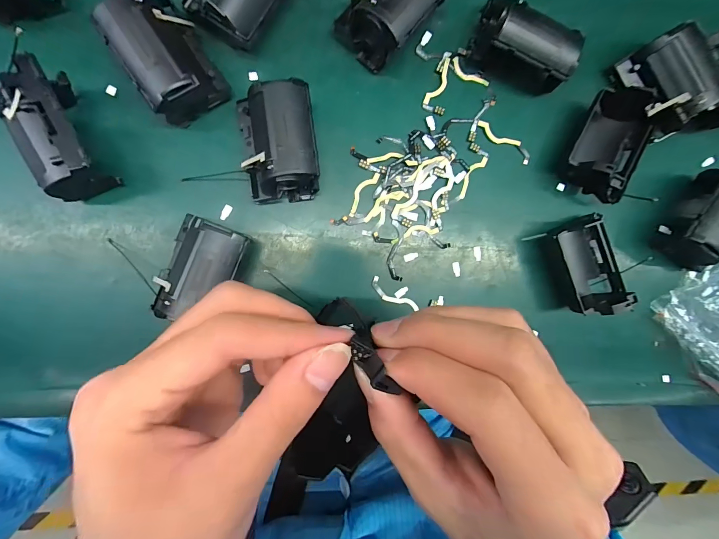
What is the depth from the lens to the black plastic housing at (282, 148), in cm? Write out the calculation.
Opposite edges: (278, 79), (290, 202)
Actual span across the view ≈ 8.3 cm
Span in the image = √((290 - 278)² + (202 - 79)²) = 124 px
Focal length ≈ 350 px
Distance = focal length × actual span / span in the image = 350 × 8.3 / 124 = 23.4 cm
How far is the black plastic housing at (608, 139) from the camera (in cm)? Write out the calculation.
Opposite edges: (636, 89), (587, 195)
Actual span across the view ≈ 8.9 cm
Span in the image = √((636 - 587)² + (195 - 89)²) = 117 px
Distance = focal length × actual span / span in the image = 350 × 8.9 / 117 = 26.6 cm
